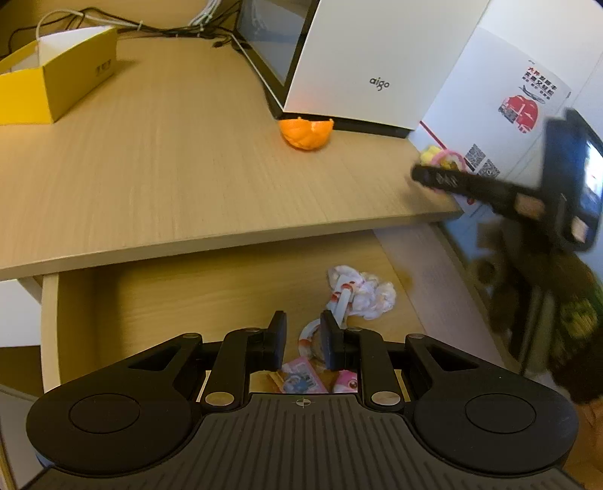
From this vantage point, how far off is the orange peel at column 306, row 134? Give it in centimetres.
I'd estimate 27.1 centimetres.
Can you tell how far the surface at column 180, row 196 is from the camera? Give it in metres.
The depth is 0.208 metres.
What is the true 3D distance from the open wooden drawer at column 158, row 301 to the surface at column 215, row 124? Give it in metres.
About 0.200 metres.
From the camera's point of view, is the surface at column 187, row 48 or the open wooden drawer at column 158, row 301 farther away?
Looks like the surface at column 187, row 48.
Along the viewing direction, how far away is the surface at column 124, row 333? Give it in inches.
The depth is 9.7 inches.
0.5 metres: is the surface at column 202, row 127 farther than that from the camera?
no
